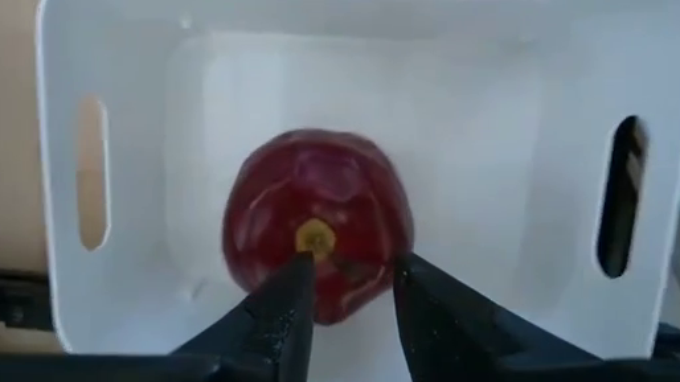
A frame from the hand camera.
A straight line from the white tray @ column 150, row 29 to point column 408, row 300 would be 16.5 cm long.
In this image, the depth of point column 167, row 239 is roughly 21.8 cm.
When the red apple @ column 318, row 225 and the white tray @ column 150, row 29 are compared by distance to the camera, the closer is the red apple.
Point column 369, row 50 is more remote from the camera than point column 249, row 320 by 14.0 cm.
